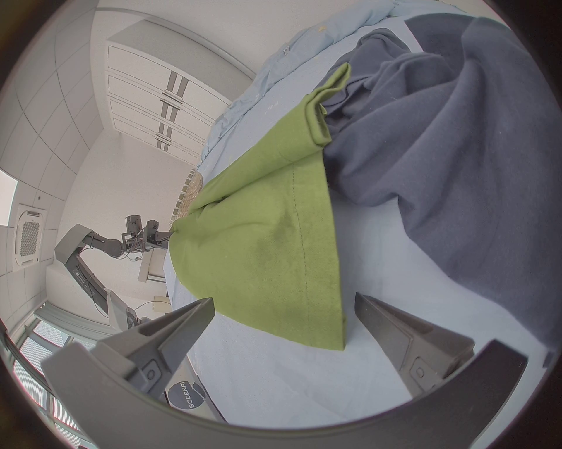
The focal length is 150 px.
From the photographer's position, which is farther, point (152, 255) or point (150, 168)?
point (152, 255)

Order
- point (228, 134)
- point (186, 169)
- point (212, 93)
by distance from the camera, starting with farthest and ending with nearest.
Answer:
point (186, 169)
point (212, 93)
point (228, 134)

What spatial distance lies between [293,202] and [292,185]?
11mm

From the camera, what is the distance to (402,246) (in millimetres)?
79

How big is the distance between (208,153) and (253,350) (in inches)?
49.01

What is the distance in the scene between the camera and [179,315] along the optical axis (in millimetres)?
61

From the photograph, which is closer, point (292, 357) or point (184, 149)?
point (292, 357)

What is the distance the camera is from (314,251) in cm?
8.8

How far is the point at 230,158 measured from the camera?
446 mm

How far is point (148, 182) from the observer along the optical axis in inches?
75.74

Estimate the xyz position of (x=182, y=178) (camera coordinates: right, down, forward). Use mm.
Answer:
(-1646, -775, 2220)

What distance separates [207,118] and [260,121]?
4.497 ft

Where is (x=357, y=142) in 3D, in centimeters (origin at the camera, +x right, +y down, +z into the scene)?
(4.2, -4.4, 7.0)

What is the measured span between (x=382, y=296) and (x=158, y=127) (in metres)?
2.383

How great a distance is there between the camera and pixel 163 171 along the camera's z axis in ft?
6.553

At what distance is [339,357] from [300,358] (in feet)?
0.115

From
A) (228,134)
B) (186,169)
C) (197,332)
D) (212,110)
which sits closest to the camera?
(197,332)

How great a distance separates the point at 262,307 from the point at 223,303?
0.060m

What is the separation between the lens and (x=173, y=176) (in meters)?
2.134

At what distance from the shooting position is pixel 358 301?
0.267ft

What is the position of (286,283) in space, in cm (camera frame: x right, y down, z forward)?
(0.4, 3.9, 9.9)

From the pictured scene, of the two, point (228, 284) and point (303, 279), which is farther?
point (228, 284)

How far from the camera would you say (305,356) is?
9.6 centimetres
